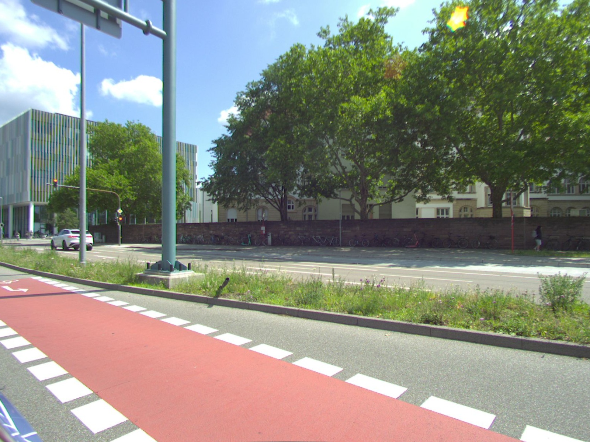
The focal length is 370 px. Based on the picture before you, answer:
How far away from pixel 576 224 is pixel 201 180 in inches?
1128

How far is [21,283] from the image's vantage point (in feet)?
32.9

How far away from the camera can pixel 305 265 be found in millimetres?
17830

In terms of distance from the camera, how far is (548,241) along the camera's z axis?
24.9 meters

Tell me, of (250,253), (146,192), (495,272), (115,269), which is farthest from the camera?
(146,192)

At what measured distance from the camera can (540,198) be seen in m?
53.7

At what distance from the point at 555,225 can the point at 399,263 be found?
13478mm

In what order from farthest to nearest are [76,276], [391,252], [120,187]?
[120,187] → [391,252] → [76,276]

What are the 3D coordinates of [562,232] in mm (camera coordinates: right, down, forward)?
(17699, 755, 24552)

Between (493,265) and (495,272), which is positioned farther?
(493,265)

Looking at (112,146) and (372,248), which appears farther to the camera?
(112,146)

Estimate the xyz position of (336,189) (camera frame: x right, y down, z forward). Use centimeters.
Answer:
(362, -267, 3229)

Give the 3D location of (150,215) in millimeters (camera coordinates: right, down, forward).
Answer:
(-21526, -793, 54454)

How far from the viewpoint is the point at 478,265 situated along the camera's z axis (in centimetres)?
1703

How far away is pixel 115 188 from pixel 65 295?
36.6 m

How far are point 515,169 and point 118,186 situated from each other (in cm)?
3898

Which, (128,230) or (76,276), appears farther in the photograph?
(128,230)

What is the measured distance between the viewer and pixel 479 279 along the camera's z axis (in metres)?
11.6

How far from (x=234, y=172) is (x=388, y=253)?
1443 centimetres

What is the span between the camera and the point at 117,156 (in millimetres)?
46817

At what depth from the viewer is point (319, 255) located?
24542mm

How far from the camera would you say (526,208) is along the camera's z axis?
166 feet

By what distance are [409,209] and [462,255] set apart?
1956cm
